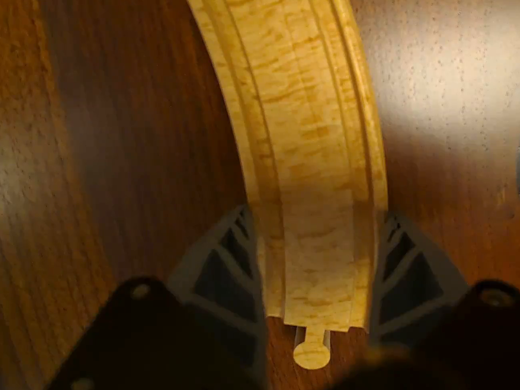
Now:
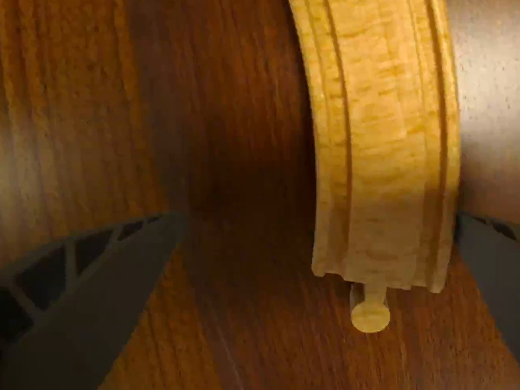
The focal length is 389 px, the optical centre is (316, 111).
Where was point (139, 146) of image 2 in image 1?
[76, 201]
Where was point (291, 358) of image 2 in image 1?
hidden
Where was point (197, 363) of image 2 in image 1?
hidden
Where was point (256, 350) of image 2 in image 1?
hidden
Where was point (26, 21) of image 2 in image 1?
out of view
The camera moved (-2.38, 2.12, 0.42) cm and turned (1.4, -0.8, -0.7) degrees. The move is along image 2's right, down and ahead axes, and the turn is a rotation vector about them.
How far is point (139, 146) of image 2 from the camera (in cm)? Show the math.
In image 1: (76, 201)
Lens distortion: too large to triangulate
Depth ≈ 12.1 cm
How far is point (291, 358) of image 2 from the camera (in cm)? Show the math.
In image 1: hidden, so can't triangulate
Depth ≈ 13.0 cm
